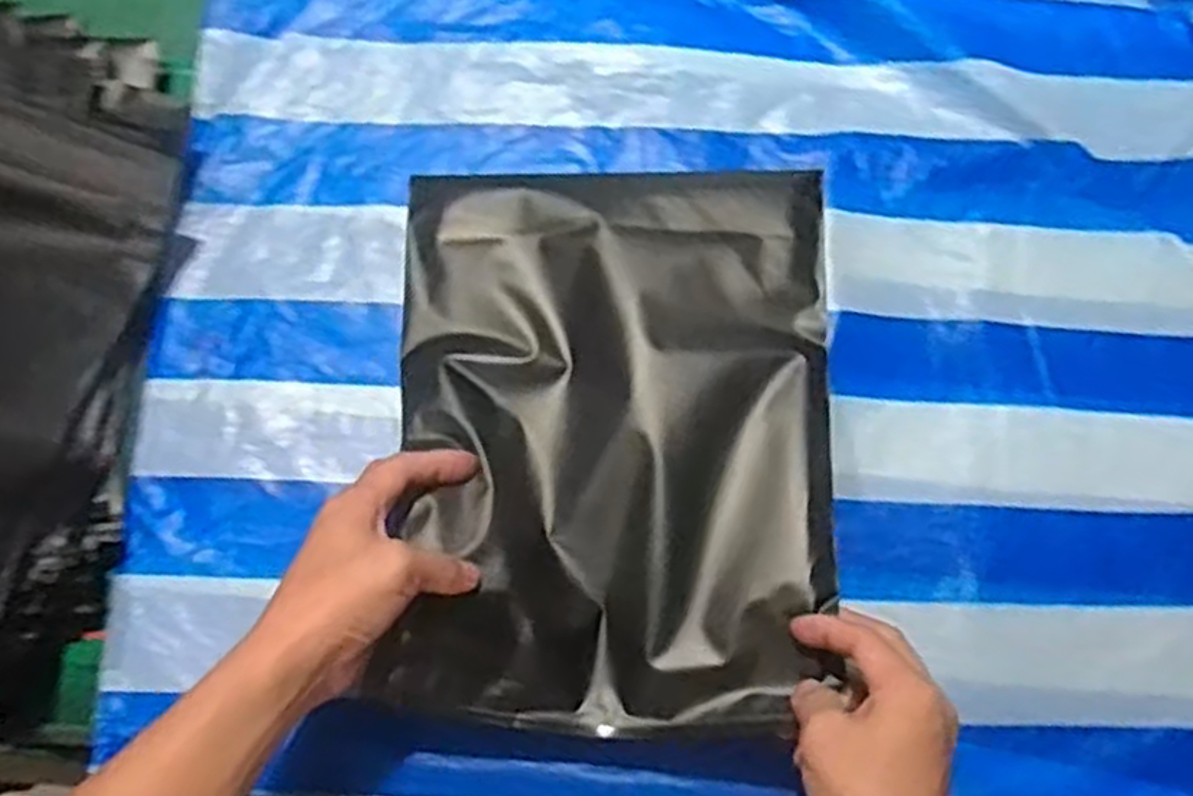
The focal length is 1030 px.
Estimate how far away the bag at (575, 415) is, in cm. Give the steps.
Edge pixels: (600, 174), (600, 737)
Physical size: about 32.0 cm
Size in the image = 737 - 174 = 563 px
Distance = focal length * physical size / size in the image = 1030 * 32.0 / 563 = 58.5 cm
